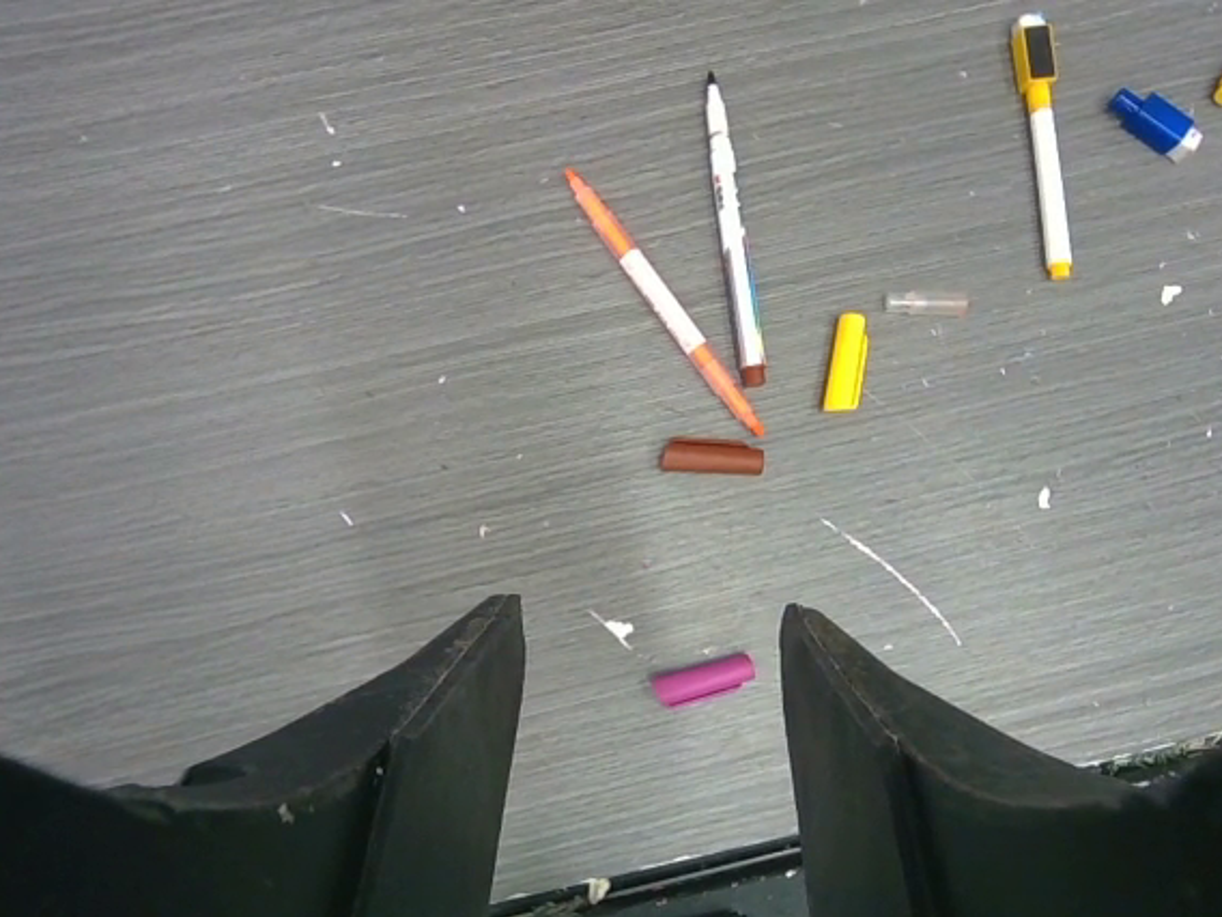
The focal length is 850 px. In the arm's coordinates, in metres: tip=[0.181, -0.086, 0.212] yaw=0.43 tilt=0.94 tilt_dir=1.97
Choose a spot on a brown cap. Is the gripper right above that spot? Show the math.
Brown cap: pixel (687, 453)
Where the gripper would land: (632, 589)
Offset right in the picture ≈ 0.021 m
Offset up in the picture ≈ 0.055 m
Picture right, in the arm's axes = (cos(yaw), sin(yaw)) = (cos(0.43), sin(0.43)) = (0.909, 0.417)
Picture up, in the arm's axes = (-sin(yaw), cos(yaw)) = (-0.417, 0.909)
Move = offset right * picture right + offset up * picture up = 0.021 * (0.909, 0.417) + 0.055 * (-0.417, 0.909) = (-0.004, 0.059) m
Target = tip + move = (0.181, -0.086) + (-0.004, 0.059) = (0.177, -0.027) m
Length of the move = sqrt((-0.004)^2 + 0.059^2) = 0.059 m
Lined up (within 0.02 m)? 0.059 >= 0.02, so no
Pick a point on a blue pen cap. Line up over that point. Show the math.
Blue pen cap: pixel (1156, 119)
Where the gripper would land: (632, 589)
Offset right in the picture ≈ 0.219 m
Offset up in the picture ≈ 0.201 m
Picture right, in the arm's axes = (cos(yaw), sin(yaw)) = (cos(0.43), sin(0.43)) = (0.909, 0.417)
Picture up, in the arm's axes = (-sin(yaw), cos(yaw)) = (-0.417, 0.909)
Move = offset right * picture right + offset up * picture up = 0.219 * (0.909, 0.417) + 0.201 * (-0.417, 0.909) = (0.115, 0.274) m
Target = tip + move = (0.181, -0.086) + (0.115, 0.274) = (0.296, 0.188) m
Length of the move = sqrt(0.115^2 + 0.274^2) = 0.297 m
Lined up before the move (within 0.02 m)? 0.297 >= 0.02, so no
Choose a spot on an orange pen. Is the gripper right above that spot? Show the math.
Orange pen: pixel (633, 263)
Where the gripper would land: (632, 589)
Offset right in the picture ≈ -0.002 m
Offset up in the picture ≈ 0.134 m
Picture right, in the arm's axes = (cos(yaw), sin(yaw)) = (cos(0.43), sin(0.43)) = (0.909, 0.417)
Picture up, in the arm's axes = (-sin(yaw), cos(yaw)) = (-0.417, 0.909)
Move = offset right * picture right + offset up * picture up = -0.002 * (0.909, 0.417) + 0.134 * (-0.417, 0.909) = (-0.058, 0.121) m
Target = tip + move = (0.181, -0.086) + (-0.058, 0.121) = (0.123, 0.035) m
Length of the move = sqrt((-0.058)^2 + 0.121^2) = 0.134 m
Lined up (within 0.02 m)? 0.134 >= 0.02, so no
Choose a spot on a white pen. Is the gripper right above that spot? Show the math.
White pen: pixel (719, 145)
Where the gripper would land: (632, 589)
Offset right in the picture ≈ 0.033 m
Offset up in the picture ≈ 0.185 m
Picture right, in the arm's axes = (cos(yaw), sin(yaw)) = (cos(0.43), sin(0.43)) = (0.909, 0.417)
Picture up, in the arm's axes = (-sin(yaw), cos(yaw)) = (-0.417, 0.909)
Move = offset right * picture right + offset up * picture up = 0.033 * (0.909, 0.417) + 0.185 * (-0.417, 0.909) = (-0.047, 0.182) m
Target = tip + move = (0.181, -0.086) + (-0.047, 0.182) = (0.134, 0.096) m
Length of the move = sqrt((-0.047)^2 + 0.182^2) = 0.188 m
Lined up (within 0.02 m)? 0.188 >= 0.02, so no
